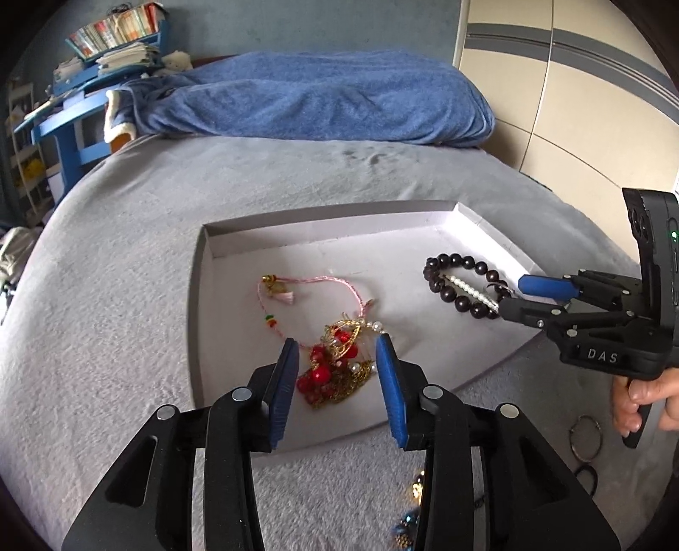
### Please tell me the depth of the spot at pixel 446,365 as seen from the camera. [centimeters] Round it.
That's 16 cm.

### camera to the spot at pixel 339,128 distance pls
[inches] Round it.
Approximately 28 in.

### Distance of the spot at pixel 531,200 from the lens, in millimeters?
The depth is 506 mm.

